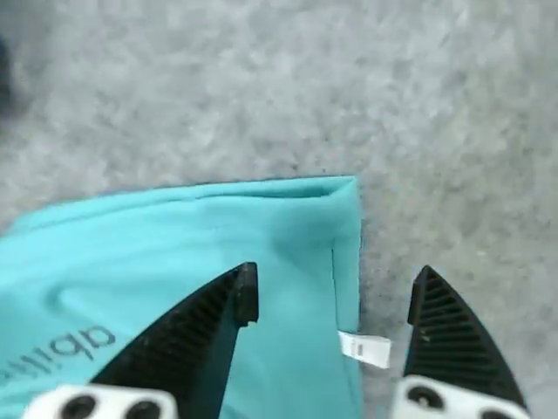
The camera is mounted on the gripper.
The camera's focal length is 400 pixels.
Tell me the distance from the viewpoint to the spot at pixel (x=219, y=66).
1. 0.073 m
2. 0.117 m
-> 2.
Please give distance of the spot at pixel (x=51, y=264) from the spot at pixel (x=42, y=246).
-> 0.007 m.
What depth would a depth sensor at the camera report for the spot at pixel (x=419, y=321)?
1. 0.098 m
2. 0.029 m
3. 0.054 m
4. 0.180 m
-> 1.
